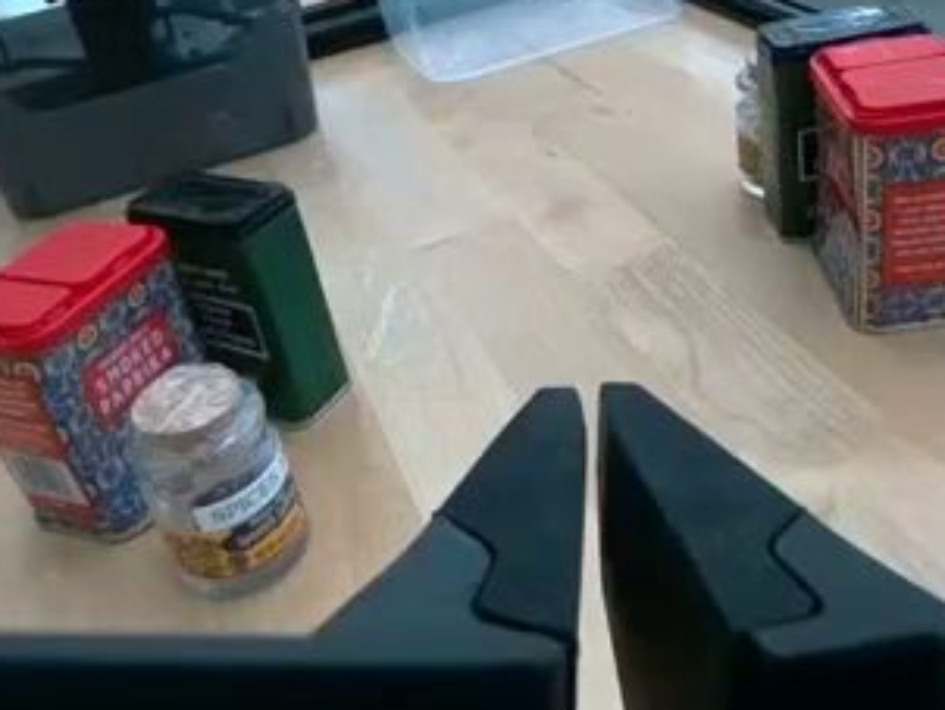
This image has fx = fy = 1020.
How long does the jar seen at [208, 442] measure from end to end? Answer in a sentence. Taking its longest dimension, the jar seen at [208, 442] measures about 68 mm.
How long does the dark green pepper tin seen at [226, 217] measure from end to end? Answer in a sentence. Taking its longest dimension, the dark green pepper tin seen at [226, 217] measures about 93 mm.
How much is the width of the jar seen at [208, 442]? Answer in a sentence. A grasp on the jar seen at [208, 442] requires a jaw opening of about 37 mm.
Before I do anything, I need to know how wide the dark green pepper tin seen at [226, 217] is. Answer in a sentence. The dark green pepper tin seen at [226, 217] has a width of 44 mm.
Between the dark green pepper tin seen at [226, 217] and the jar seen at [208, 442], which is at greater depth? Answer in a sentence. Comparing how far the dark green pepper tin seen at [226, 217] and the jar seen at [208, 442] are from the camera, the farther is the dark green pepper tin.
